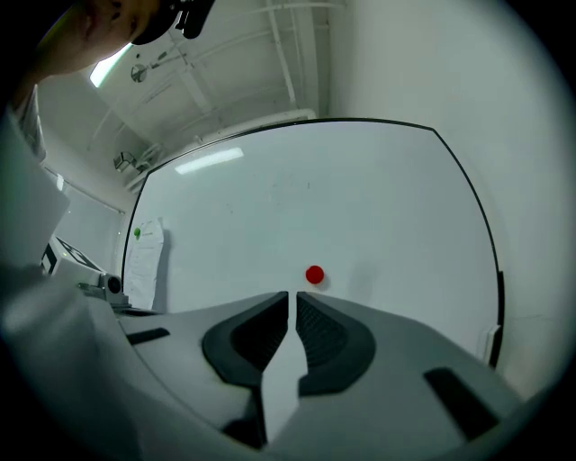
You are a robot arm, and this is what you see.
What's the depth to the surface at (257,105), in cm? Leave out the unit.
161.2
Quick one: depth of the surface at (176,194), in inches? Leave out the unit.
12.2
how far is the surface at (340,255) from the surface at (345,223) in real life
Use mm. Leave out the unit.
57
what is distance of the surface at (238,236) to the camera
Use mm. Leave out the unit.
245
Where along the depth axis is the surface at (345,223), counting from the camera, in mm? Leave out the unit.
231
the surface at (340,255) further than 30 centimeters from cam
No.
